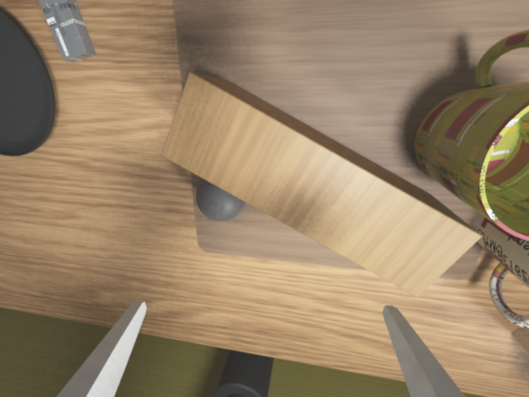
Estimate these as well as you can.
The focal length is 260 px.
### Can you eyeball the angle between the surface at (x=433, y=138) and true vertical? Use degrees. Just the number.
2

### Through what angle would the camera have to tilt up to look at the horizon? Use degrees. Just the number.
67

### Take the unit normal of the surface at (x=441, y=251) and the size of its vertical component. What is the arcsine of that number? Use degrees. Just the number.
90

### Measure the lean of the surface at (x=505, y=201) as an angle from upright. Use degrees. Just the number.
1

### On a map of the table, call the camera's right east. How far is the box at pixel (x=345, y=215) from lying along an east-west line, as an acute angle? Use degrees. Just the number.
27

